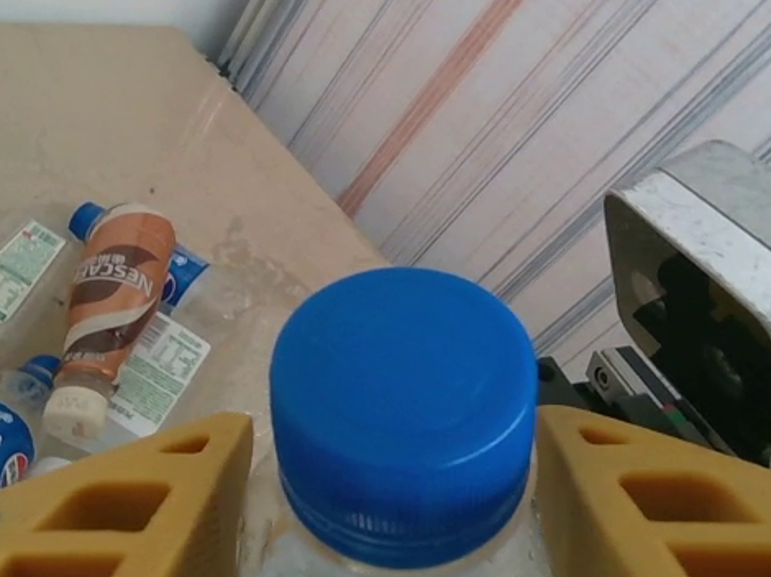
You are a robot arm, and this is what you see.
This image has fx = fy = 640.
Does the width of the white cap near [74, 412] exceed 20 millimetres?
Yep.
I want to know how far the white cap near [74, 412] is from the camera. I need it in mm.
About 353 millimetres from the camera.
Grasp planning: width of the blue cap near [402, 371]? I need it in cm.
About 2.9 centimetres, judging by the image.
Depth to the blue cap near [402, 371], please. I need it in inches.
Somewhere near 2.9 inches.
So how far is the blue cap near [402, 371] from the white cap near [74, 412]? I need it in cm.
Close to 34.4 centimetres.
